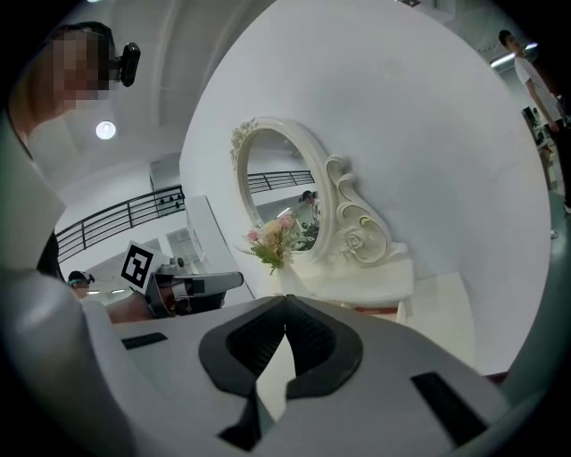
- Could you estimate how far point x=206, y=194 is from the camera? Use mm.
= 1371
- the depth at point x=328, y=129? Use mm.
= 334
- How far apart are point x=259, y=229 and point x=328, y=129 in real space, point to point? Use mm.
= 352
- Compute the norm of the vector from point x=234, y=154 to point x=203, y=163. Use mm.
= 841
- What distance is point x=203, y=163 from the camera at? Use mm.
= 1166
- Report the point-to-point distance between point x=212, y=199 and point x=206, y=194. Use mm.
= 220
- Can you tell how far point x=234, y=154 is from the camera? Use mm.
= 615
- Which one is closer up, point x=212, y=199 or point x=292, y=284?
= point x=292, y=284
